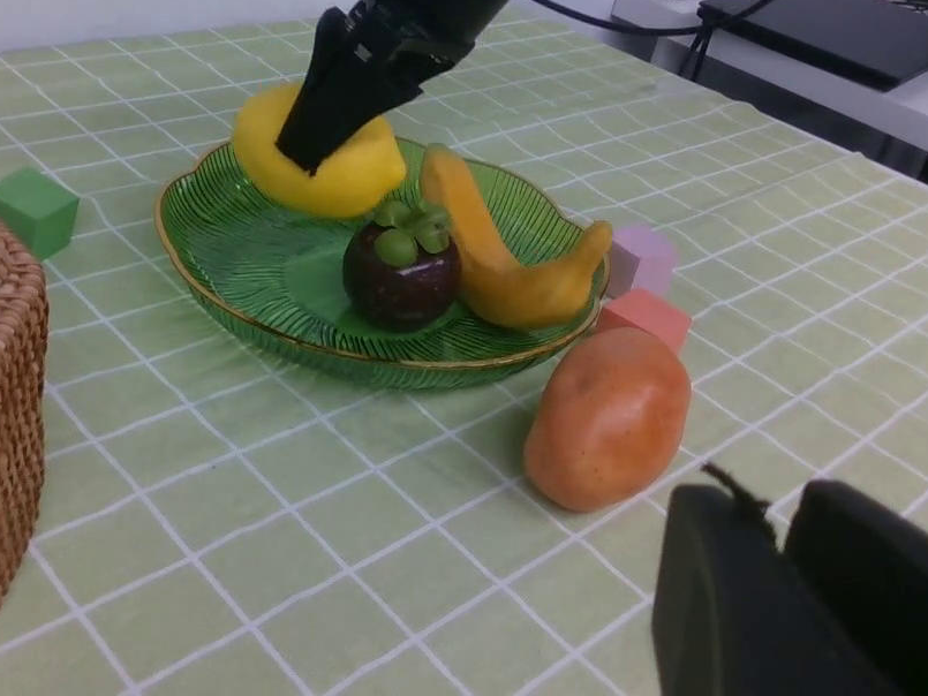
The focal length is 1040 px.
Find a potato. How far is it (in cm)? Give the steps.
Position in the image: (609, 417)
Edge pixels: (543, 391), (677, 452)
Apparent size = √((677 − 543)² + (452 − 391)²) = 147 px
Actual size ≈ 6.0 cm
Depth = focal length × actual size / apparent size = 1040 × 6.0 / 147 = 42.4 cm
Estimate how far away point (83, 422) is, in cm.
44.0
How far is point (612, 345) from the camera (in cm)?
45.9
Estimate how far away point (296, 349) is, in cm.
47.4
